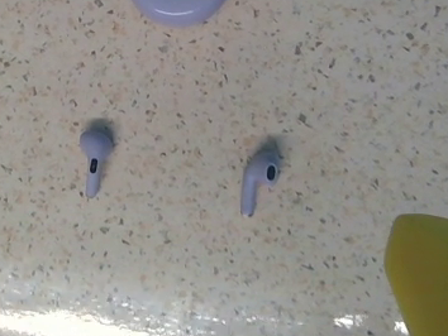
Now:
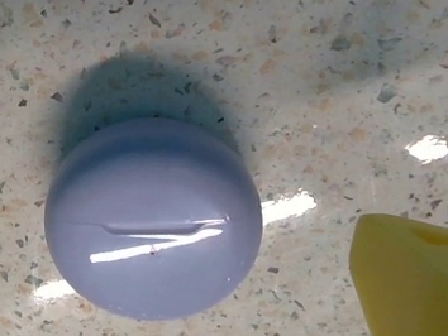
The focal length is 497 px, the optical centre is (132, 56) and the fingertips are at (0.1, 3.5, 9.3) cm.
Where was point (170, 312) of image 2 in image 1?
[165, 9]
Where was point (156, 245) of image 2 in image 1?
out of view
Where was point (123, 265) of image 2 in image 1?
out of view
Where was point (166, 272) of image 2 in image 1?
out of view
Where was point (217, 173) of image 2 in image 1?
out of view
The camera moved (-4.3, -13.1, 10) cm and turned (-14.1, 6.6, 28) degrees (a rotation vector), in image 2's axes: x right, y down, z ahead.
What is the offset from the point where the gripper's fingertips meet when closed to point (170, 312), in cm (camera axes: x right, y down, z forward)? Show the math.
In image 1: (165, 9)
Lens distortion: small
With the camera's turn undone = (165, 9) rotated by (14.1, -6.6, -28) degrees = (52, -112)
Shift in y = -112 − 312 = -424 px
Pixels from centre = -112 − 56 = -168 px
Depth = (focal length × move down − pixels from centre × move ahead) ÷ shift = (497 × (-13.1) − (-168) × 10) ÷ (-424) = (-6510.7 − (-1680)) ÷ (-424) = -4830.7 ÷ (-424) = 11.4 cm
Right of the camera = (x − centre x) × depth ÷ focal length = (170 − 132) × 11.4 ÷ 497 = 0.9 cm
Down from the camera = (y − centre y) × depth ÷ focal length = (312 − 56) × 11.4 ÷ 497 = 5.9 cm
Offset = (right, down, depth) − fingertips = (0.9, 5.9, 11.4) − (0.1, 3.5, 9.3) = (0.8, 2.4, 2.1) cm
Is that point where the fingertips would close? no
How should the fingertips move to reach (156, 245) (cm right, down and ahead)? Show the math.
In image 1: out of view, so can't triangulate
Depth by eye ≈ 10.5 cm
Right of the camera = (x − centre x) × depth ÷ focal length = (156 − 132) × 10.5 ÷ 497 = 0.5 cm
Down from the camera = (y − centre y) × depth ÷ focal length = (245 − 56) × 10.5 ÷ 497 = 4.0 cm
Offset = (right, down, depth) − fingertips = (0.5, 4.0, 10.5) − (0.1, 3.5, 9.3) = (0.4, 0.5, 1.2) cm
Is that point where the fingertips would close? maybe
